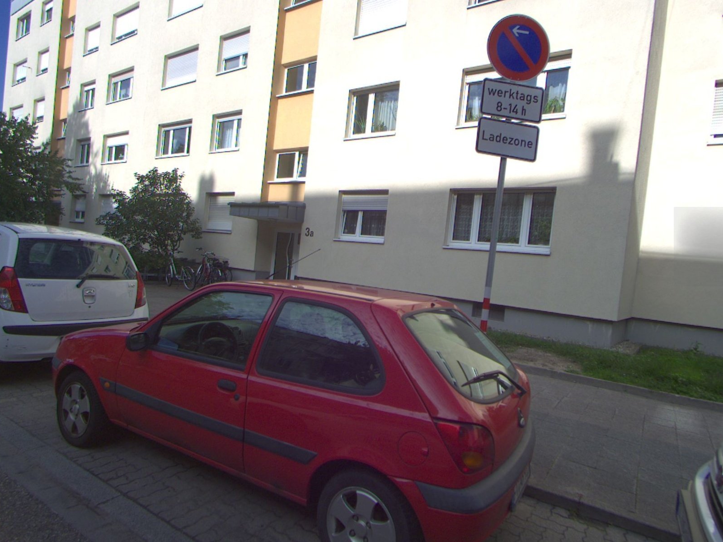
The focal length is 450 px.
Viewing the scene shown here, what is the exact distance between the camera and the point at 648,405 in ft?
18.2

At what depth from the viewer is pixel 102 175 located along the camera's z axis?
2192 cm

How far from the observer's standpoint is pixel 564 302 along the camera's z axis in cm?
902

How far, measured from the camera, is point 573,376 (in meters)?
6.52

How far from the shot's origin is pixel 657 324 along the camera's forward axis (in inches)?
400

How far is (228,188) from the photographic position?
15958 mm

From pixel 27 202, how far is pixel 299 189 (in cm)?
1420

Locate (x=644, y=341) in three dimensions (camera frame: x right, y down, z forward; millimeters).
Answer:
(6707, 1604, 10294)

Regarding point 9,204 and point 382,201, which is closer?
point 382,201

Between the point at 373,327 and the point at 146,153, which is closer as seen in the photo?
the point at 373,327

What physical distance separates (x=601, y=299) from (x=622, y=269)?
68cm

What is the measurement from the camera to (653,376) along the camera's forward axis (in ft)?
21.2

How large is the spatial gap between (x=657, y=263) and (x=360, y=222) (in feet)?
24.4

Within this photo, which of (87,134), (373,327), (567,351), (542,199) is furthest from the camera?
(87,134)

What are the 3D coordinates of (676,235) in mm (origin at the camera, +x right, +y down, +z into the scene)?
(7203, -773, 9944)

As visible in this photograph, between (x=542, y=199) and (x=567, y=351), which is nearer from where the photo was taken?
(x=567, y=351)

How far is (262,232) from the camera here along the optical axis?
1504 centimetres

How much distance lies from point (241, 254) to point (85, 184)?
42.4 feet

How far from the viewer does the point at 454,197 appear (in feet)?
35.6

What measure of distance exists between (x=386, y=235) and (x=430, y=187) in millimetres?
1680

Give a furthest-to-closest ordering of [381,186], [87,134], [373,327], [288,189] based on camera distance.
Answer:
[87,134], [288,189], [381,186], [373,327]

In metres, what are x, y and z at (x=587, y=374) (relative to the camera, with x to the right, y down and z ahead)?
(3.45, 1.52, 6.64)

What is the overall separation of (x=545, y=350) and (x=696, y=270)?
15.3 ft
